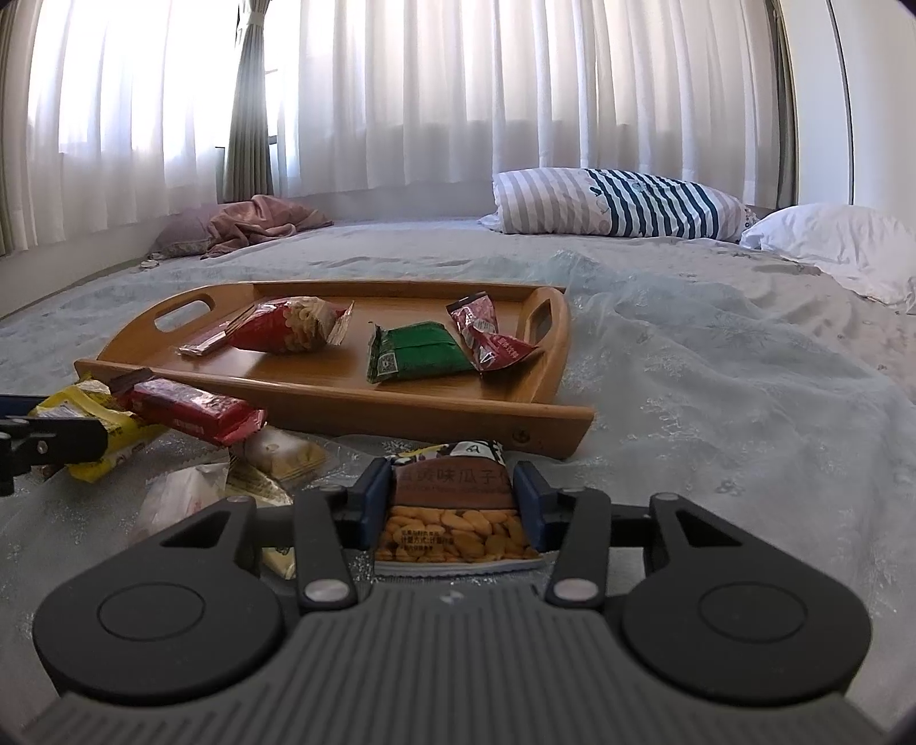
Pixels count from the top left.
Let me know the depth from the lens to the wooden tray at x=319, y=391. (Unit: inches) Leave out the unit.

7.9

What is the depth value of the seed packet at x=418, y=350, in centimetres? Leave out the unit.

25.6

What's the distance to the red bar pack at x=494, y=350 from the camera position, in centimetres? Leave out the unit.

25.2

